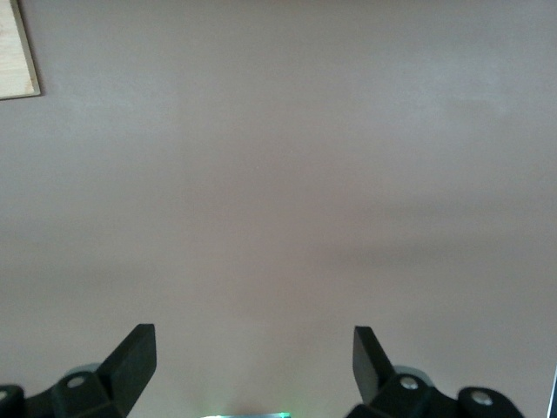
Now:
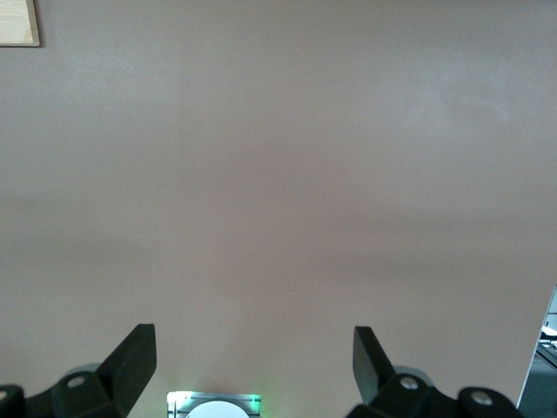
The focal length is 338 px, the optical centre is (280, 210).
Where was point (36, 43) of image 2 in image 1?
[37, 92]
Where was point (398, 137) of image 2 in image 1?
[398, 142]
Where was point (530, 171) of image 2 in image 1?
[535, 161]
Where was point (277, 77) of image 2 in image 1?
[272, 97]
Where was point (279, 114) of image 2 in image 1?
[279, 133]
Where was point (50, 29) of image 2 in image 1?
[48, 77]
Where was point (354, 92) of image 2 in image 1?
[350, 103]
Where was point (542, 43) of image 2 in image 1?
[531, 34]
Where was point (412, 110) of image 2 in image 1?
[409, 114]
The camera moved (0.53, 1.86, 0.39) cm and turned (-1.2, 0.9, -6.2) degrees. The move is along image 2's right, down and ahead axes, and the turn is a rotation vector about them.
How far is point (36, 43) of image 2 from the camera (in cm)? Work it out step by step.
Match in image 1: (37, 92)
Lens distortion: small
With the camera's turn undone = (37, 92) rotated by (1.2, -0.9, 6.2) degrees = (42, 56)
Shift in y = 56 - 43 = 13 px
Pixels from centre = 56 - 210 = -154 px
Depth = (focal length * move down - pixels from centre * move ahead) / shift = (338 * 1.86 - (-154) * 0.39) / 13 = (628.68 - (-60.06)) / 13 = 688.74 / 13 = 53.0 cm
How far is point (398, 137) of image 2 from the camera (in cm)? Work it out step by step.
Match in image 1: (398, 142)
Lens distortion: small
With the camera's turn undone = (398, 142) rotated by (1.2, -0.9, 6.2) degrees = (400, 148)
Shift in y = 148 - 137 = 11 px
Pixels from centre = 148 - 210 = -62 px
Depth = (focal length * move down - pixels from centre * move ahead) / shift = (338 * 1.86 - (-62) * 0.39) / 11 = (628.68 - (-24.18)) / 11 = 652.86 / 11 = 59.4 cm
